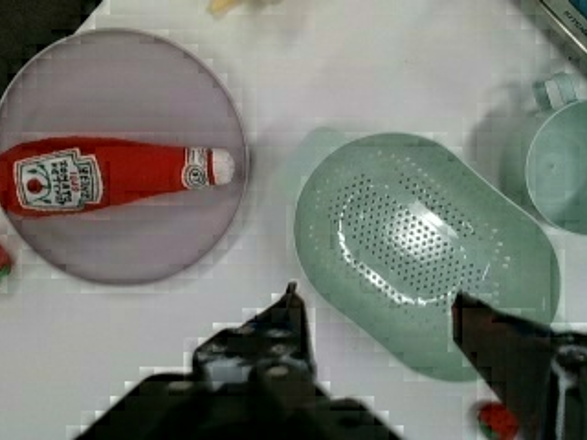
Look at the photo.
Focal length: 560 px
the spot at (121,283) observed depth:
558 mm
the strainer seen at (426,228) observed depth:
553 mm
the spot at (281,167) observed depth:
576 mm
the spot at (551,310) observed depth:
529 mm
the spot at (162,175) observed depth:
510 mm
the spot at (461,112) observed depth:
588 mm
viewer distance to the spot at (65,88):
554 mm
the spot at (129,120) / the strainer seen at (426,228) distance:
313 mm
